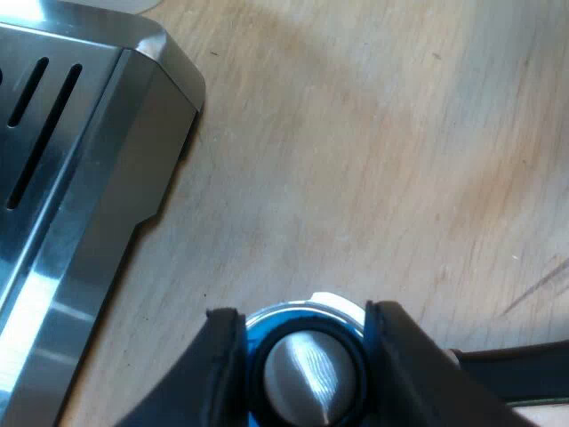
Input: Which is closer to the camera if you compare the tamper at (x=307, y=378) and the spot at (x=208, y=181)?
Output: the tamper at (x=307, y=378)
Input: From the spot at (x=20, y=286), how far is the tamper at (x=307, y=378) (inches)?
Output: about 5.4 in
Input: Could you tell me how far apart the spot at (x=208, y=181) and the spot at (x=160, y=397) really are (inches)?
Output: about 7.6 in
